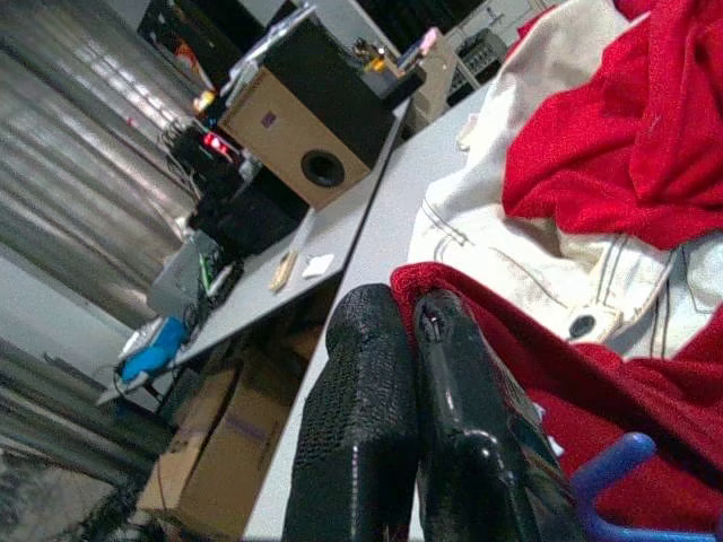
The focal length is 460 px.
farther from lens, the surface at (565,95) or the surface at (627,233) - The surface at (565,95).
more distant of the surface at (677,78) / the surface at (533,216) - The surface at (533,216).
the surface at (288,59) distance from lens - 99 cm.
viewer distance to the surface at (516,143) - 37 cm.
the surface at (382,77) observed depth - 126 cm.
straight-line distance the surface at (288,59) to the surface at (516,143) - 78 cm.
